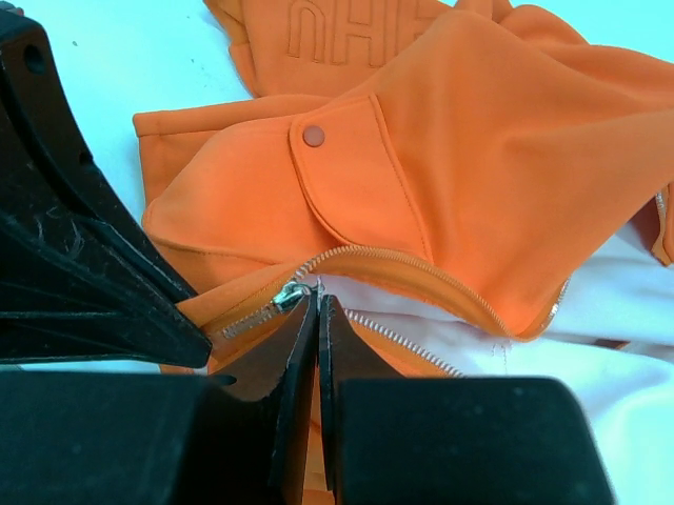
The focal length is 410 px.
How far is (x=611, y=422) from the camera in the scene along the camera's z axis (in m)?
0.257

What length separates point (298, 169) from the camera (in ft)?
0.917

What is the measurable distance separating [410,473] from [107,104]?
405 mm

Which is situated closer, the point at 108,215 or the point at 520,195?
the point at 108,215

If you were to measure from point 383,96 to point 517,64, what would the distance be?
0.325ft

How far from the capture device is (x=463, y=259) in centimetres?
28.4

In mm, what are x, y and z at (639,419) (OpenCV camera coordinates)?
(193, 102, 260)

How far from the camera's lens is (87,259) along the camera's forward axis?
4.94 inches

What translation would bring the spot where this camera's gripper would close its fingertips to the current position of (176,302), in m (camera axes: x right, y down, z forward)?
(-0.054, 0.000, 0.005)

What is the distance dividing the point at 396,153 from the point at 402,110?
0.031m

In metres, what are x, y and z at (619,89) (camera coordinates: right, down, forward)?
(0.215, -0.129, 0.311)

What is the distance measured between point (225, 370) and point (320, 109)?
25.3cm

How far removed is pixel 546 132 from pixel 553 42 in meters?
0.084

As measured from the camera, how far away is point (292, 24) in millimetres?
352

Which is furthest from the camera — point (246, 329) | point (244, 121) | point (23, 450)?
point (244, 121)

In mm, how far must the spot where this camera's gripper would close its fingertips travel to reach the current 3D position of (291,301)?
11

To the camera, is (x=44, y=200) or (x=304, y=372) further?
(x=44, y=200)

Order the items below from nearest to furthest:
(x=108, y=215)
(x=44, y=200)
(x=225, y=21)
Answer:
(x=44, y=200)
(x=108, y=215)
(x=225, y=21)

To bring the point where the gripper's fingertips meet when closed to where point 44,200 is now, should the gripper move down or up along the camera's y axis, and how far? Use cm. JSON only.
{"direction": "up", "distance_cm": 3.3}

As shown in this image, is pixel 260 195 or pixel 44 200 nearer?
pixel 44 200

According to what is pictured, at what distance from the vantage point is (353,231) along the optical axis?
0.883ft

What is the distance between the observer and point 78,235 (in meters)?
0.124

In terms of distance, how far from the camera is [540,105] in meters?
0.303

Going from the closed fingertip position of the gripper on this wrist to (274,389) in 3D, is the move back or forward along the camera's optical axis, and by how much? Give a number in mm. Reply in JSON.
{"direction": "back", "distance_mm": 83}

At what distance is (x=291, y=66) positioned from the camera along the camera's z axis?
354mm

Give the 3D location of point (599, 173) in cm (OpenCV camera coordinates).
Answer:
(17.1, -5.6, 26.6)
